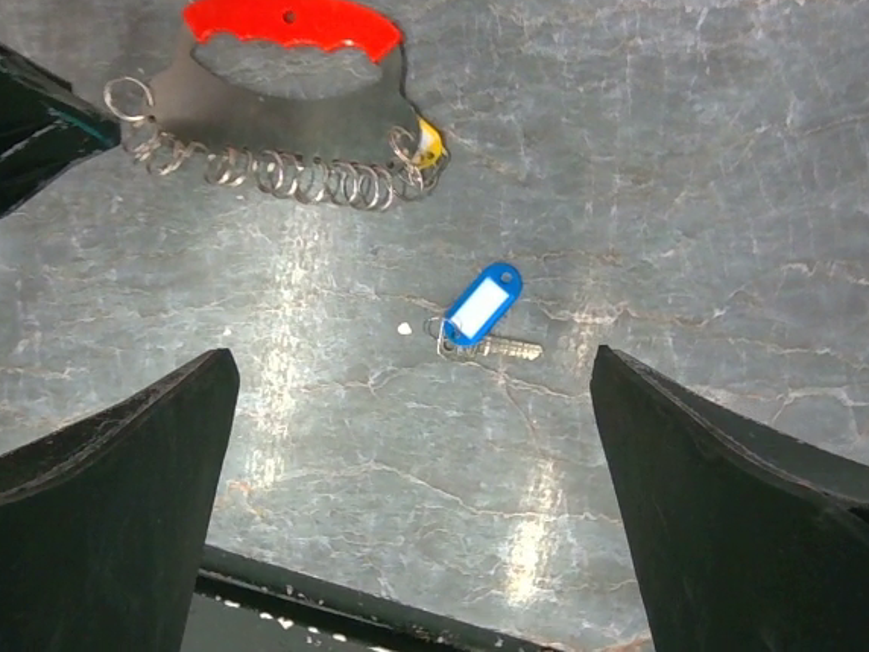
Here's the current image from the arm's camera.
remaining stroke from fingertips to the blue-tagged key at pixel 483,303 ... 0.124 meters
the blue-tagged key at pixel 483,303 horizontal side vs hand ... right
